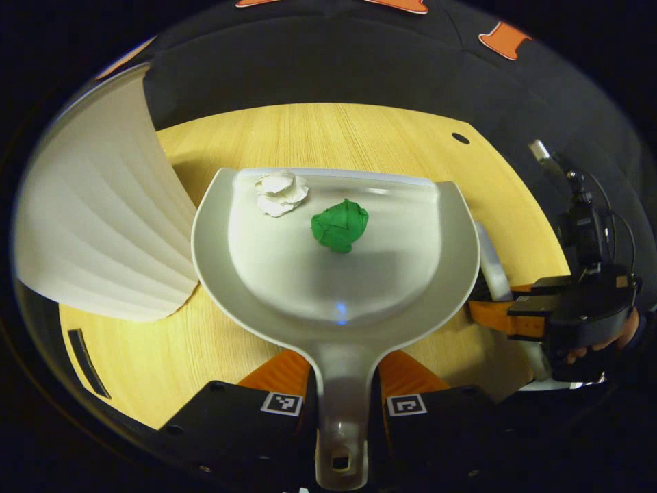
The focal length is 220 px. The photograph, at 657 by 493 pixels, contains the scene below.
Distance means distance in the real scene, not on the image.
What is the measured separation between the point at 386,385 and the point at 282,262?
126mm

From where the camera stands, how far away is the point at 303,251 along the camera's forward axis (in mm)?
176

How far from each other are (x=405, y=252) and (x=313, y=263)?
7.7 centimetres

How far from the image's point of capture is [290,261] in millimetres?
172

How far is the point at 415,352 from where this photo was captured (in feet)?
0.668

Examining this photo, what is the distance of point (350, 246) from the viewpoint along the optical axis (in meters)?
0.176

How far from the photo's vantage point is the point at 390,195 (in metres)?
0.192

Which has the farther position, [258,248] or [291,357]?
[258,248]

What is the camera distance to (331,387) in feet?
0.282

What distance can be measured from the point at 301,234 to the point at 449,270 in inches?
4.95

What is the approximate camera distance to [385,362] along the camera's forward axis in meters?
0.100

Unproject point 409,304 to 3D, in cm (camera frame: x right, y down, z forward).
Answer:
(6.1, 5.0, 15.3)

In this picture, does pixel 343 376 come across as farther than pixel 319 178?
No

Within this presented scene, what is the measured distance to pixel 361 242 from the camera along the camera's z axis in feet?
0.590

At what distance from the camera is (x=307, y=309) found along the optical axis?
0.155m

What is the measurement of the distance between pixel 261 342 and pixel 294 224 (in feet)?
0.483

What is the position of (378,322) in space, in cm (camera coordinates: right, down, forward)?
(3.5, 6.2, 14.5)

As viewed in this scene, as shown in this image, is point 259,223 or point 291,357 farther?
point 259,223

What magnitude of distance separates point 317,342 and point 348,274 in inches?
2.74

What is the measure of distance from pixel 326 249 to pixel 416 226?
0.276 feet

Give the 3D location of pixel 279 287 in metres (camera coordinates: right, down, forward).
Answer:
(-0.038, 0.035, 0.162)
